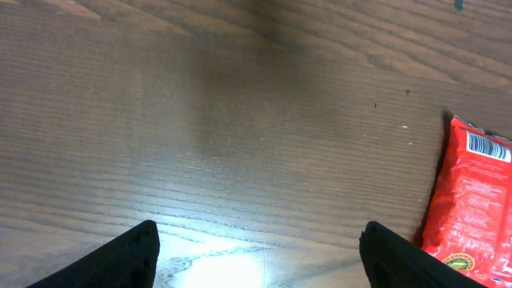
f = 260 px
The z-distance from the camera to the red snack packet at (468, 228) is 0.24 m.
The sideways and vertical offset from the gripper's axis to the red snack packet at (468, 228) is 0.20 m to the right and 0.10 m down.
